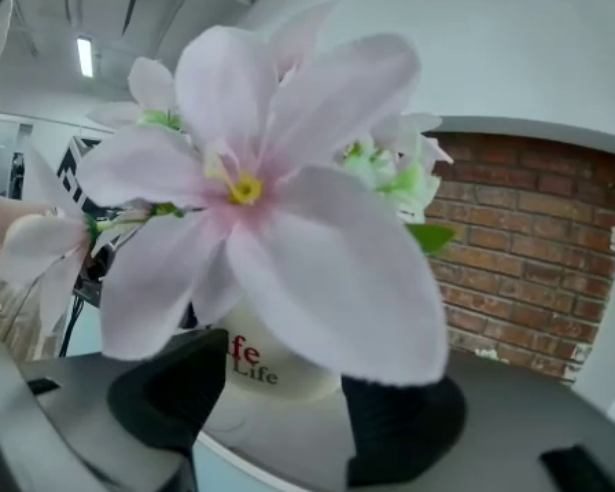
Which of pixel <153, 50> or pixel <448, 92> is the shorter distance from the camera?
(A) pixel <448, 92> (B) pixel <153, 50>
A
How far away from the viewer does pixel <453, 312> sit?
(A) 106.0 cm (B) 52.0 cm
B
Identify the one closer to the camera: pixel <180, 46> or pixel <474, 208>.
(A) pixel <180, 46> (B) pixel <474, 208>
B
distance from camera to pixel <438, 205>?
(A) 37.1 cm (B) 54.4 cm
B
